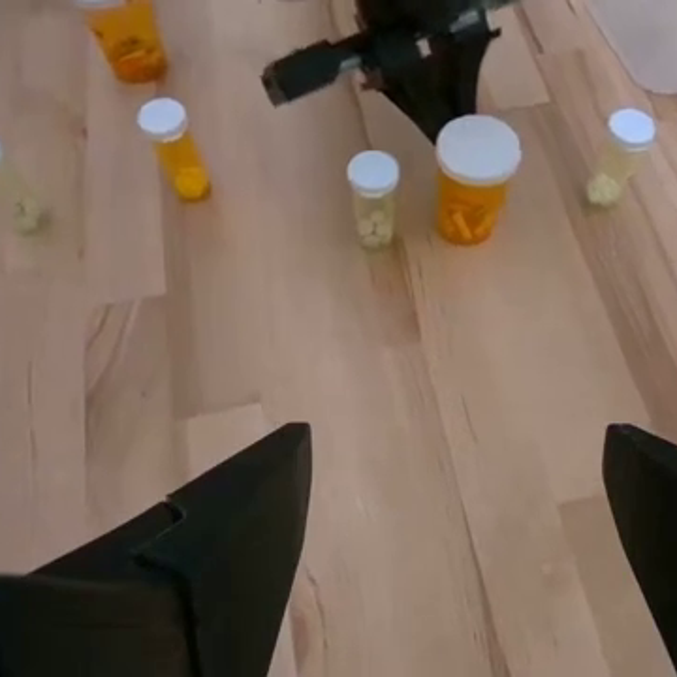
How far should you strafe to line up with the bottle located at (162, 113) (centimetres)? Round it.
left: 15 centimetres
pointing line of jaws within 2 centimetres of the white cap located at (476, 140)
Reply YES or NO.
NO
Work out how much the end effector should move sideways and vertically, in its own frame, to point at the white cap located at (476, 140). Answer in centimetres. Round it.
right: 3 centimetres, up: 4 centimetres
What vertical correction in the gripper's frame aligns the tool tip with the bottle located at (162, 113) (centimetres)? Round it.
up: 6 centimetres
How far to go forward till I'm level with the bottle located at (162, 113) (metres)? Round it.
0.26 metres
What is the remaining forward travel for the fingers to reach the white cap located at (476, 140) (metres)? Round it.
0.25 metres
